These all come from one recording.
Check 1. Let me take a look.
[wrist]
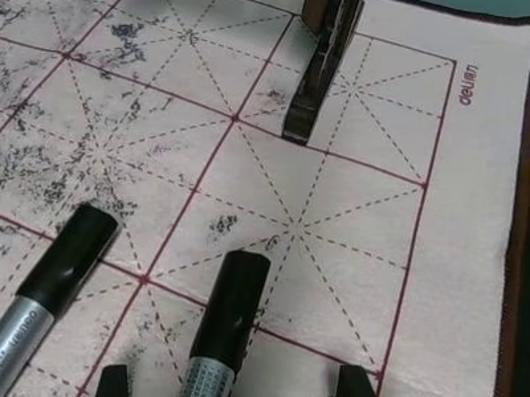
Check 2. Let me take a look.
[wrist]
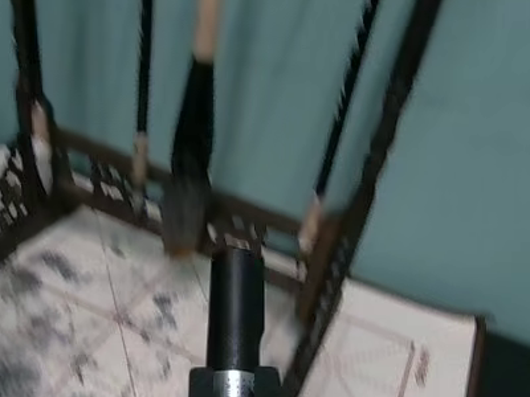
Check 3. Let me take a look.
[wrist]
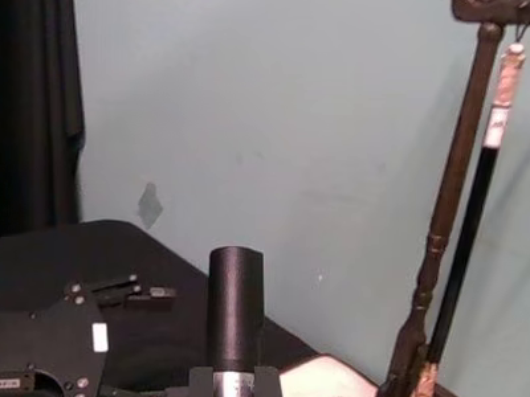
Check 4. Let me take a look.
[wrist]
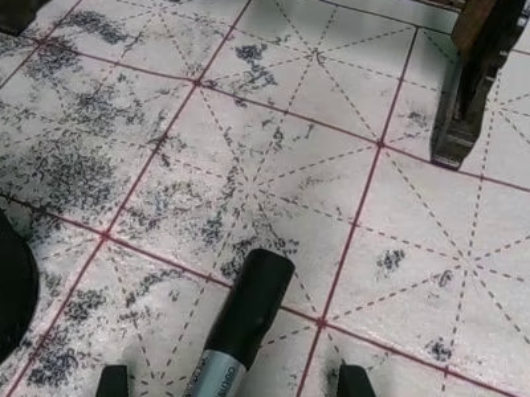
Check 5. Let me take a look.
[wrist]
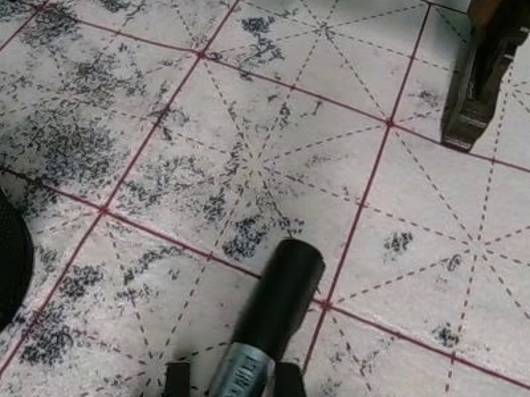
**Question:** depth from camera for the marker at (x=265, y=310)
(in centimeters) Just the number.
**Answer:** 17.0

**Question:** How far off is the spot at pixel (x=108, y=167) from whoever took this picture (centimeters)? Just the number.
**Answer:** 22.5

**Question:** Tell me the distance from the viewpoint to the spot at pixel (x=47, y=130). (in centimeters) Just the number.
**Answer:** 23.3

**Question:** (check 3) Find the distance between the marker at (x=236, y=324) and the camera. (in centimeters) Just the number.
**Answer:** 16.5

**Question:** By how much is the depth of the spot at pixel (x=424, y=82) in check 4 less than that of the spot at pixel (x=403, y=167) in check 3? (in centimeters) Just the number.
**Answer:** 16.0

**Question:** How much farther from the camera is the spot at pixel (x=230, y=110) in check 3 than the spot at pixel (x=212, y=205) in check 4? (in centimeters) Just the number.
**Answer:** 35.1

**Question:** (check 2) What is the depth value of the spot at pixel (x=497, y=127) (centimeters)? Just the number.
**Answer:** 37.7

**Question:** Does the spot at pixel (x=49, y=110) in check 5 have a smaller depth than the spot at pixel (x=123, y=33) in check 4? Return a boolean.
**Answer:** True

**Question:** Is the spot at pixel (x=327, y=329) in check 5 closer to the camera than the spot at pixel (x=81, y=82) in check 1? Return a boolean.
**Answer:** True

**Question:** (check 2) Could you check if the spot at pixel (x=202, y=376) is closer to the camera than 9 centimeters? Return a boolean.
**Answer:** False

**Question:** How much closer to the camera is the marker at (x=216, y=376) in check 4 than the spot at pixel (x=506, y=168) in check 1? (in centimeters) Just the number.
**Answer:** 8.8

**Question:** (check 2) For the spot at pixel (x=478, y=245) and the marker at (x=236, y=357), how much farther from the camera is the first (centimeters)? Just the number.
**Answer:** 26.5

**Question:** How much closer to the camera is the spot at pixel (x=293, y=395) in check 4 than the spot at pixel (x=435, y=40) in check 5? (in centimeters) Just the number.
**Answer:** 9.8

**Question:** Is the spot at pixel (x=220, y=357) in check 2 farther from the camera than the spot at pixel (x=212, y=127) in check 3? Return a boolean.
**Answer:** False

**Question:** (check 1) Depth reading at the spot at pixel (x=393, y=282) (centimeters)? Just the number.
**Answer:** 22.1

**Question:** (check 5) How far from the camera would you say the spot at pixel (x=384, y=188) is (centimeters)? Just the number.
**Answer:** 23.4

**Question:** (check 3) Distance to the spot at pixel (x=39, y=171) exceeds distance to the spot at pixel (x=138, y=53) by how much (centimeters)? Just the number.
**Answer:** 11.0

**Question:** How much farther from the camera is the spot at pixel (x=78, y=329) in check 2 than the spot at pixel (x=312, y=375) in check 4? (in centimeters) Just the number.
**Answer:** 13.6

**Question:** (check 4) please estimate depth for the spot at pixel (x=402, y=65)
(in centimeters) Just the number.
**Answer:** 29.7

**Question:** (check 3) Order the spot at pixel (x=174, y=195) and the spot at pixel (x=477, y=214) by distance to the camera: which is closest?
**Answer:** spot at pixel (x=477, y=214)

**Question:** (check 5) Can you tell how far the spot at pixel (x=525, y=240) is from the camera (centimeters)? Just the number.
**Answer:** 22.7

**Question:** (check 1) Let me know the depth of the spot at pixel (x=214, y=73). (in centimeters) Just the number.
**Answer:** 28.4

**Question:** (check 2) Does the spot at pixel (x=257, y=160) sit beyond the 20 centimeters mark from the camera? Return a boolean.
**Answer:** True

